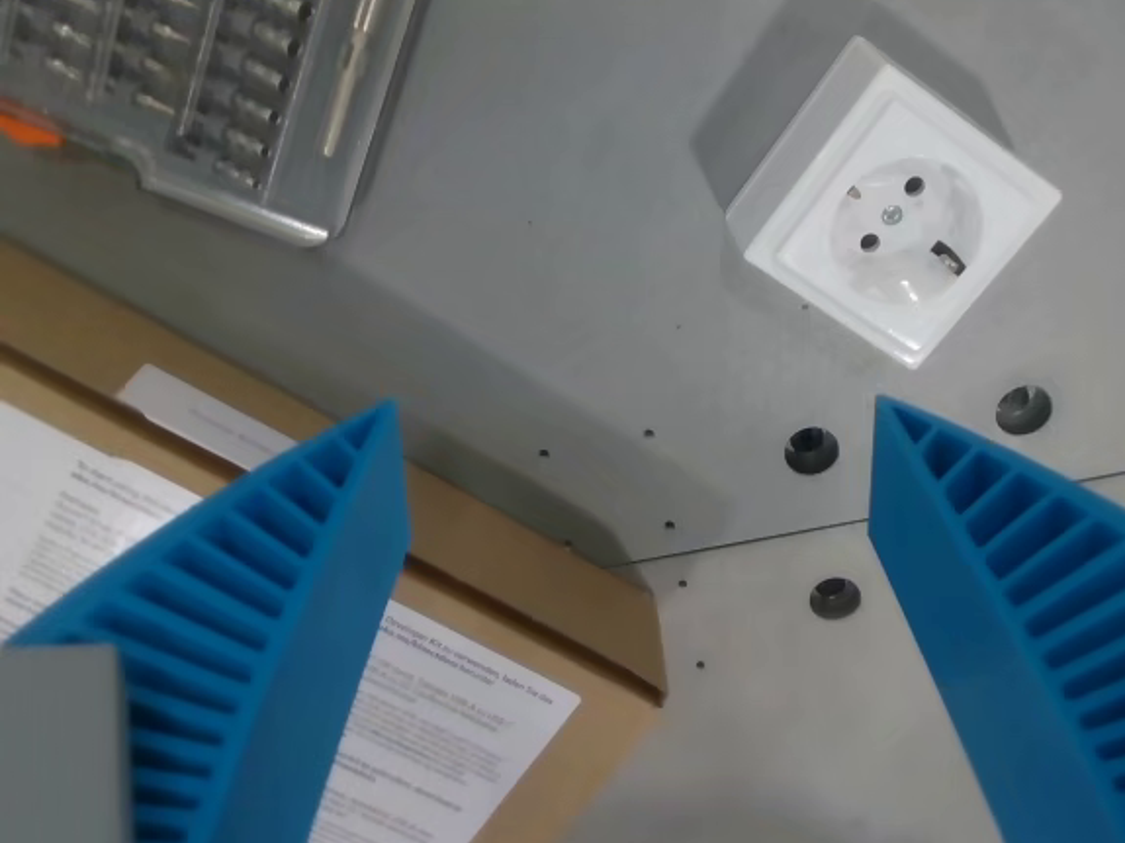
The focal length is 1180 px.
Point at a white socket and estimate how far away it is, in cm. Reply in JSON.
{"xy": [881, 198], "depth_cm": 32.7}
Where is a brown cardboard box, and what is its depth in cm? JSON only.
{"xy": [484, 576], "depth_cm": 36.4}
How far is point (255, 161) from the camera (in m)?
0.339
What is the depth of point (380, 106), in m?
0.337
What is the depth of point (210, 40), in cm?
32.4
